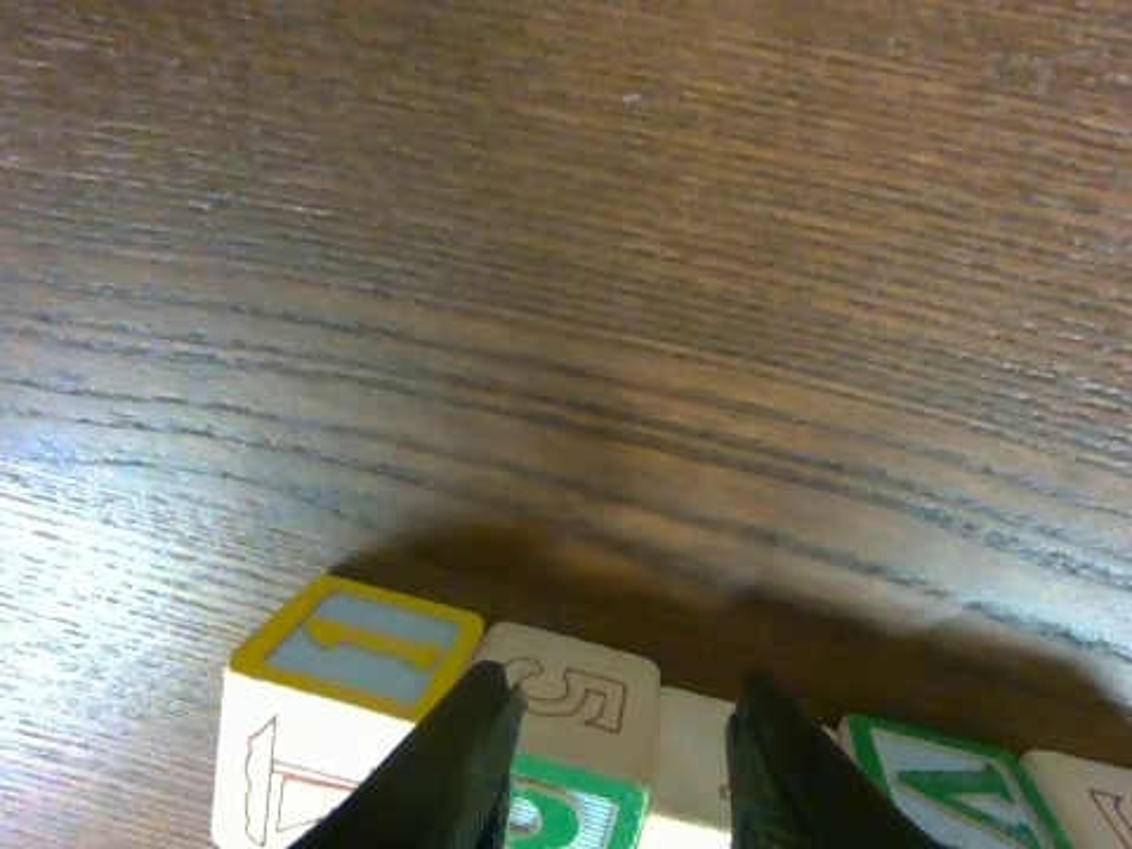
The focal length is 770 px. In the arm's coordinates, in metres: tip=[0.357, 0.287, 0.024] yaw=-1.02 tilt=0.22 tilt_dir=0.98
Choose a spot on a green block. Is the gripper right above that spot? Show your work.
Green block: at (956, 781)
Going straight down, the gripper lands at: (634, 590)
Gap right in the image: about 0.050 m
Gap up in the image: about -0.025 m
Image right, in the arm's axes = (cos(yaw), sin(yaw)) = (cos(-1.02), sin(-1.02)) = (0.523, -0.852)
Image up, in the arm's axes = (-sin(yaw), cos(yaw)) = (0.852, 0.523)
Move = gap right * image right + gap up * image up = 0.050 * (0.523, -0.852) + (-0.025) * (0.852, 0.523) = (0.005, -0.056) m
Goal = tip + move = (0.357, 0.287) + (0.005, -0.056) = (0.362, 0.231) m
Length of the move = sqrt(0.005^2 + (-0.056)^2) = 0.056 m
Lined up (within 0.02 m)? 0.056 >= 0.02, so no
